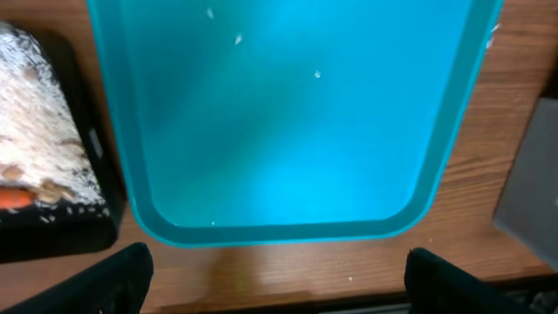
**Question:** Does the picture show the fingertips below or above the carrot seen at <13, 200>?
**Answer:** below

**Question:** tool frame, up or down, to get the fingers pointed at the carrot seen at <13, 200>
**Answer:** down

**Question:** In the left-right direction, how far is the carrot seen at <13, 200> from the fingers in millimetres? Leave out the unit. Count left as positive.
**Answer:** 228

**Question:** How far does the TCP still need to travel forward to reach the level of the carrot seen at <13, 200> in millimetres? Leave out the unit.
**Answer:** 129

